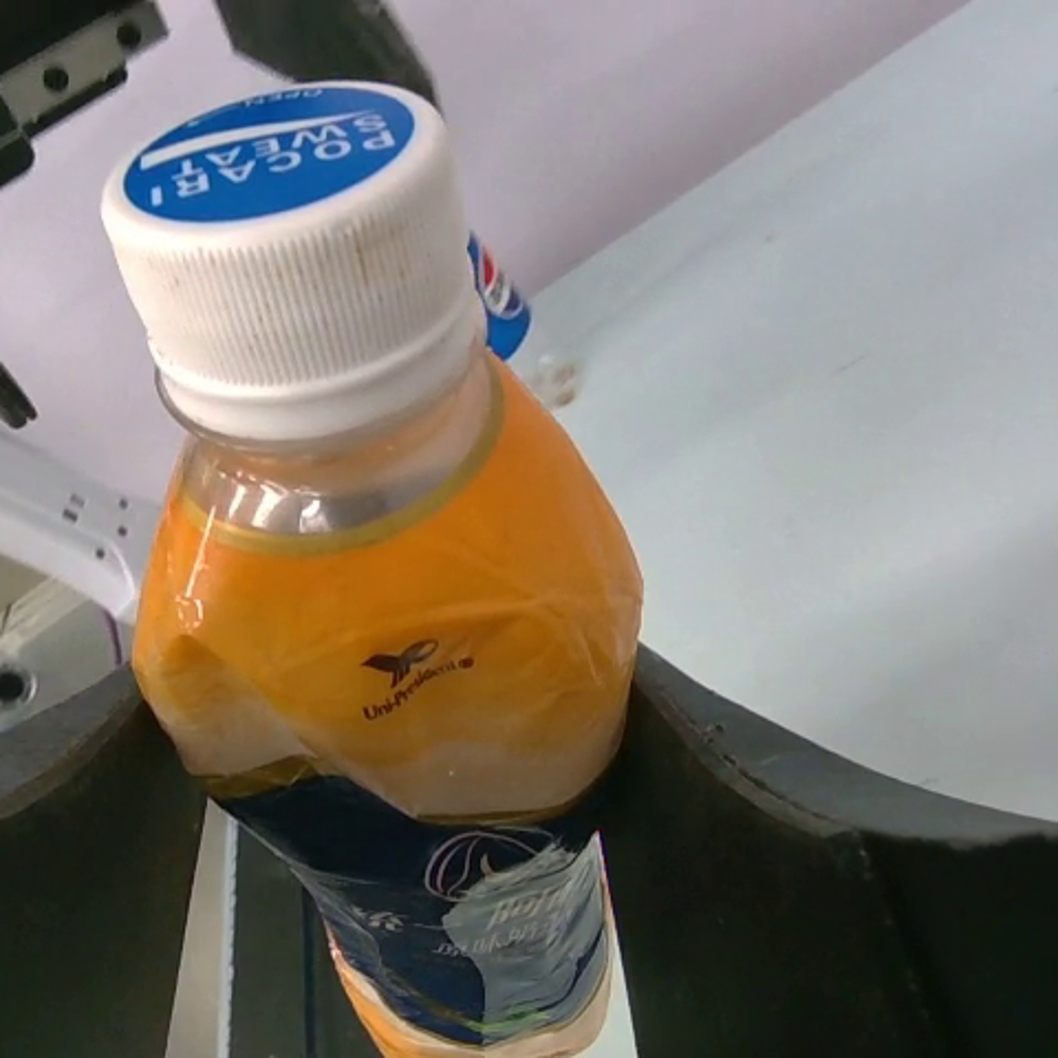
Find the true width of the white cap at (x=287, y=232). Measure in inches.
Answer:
1.1 inches
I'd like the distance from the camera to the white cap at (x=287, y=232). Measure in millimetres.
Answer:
64 millimetres
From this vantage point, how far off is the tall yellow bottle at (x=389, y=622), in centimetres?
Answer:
8.3 centimetres
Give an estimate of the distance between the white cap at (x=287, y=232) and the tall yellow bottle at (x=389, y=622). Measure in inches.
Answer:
1.5 inches
